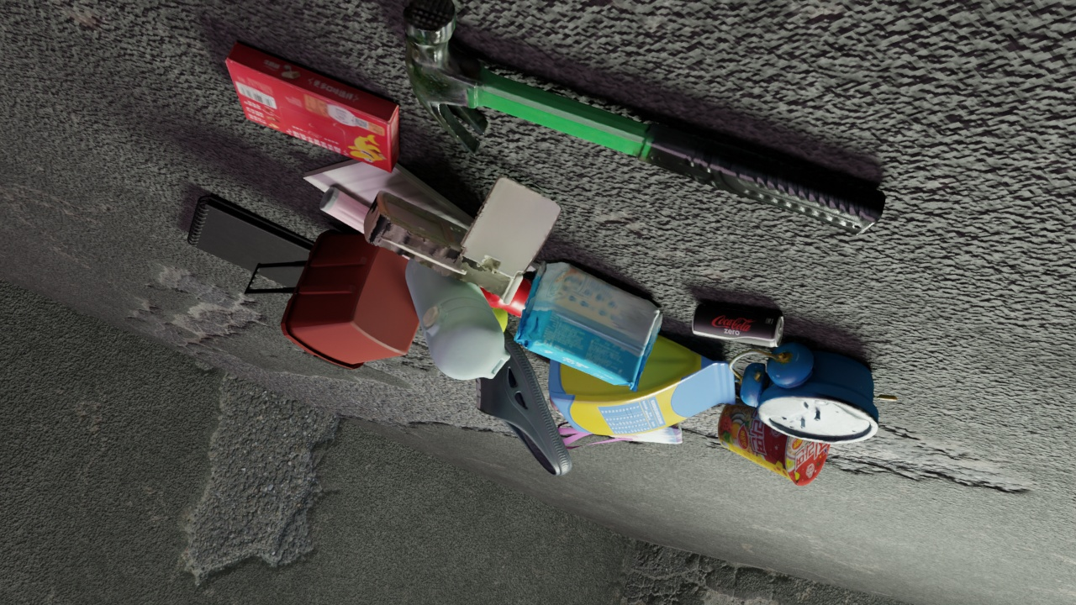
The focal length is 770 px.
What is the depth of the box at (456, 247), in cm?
66.6
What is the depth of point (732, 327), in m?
0.73
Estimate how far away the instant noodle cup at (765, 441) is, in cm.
96.4
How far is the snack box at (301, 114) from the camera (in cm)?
62.5
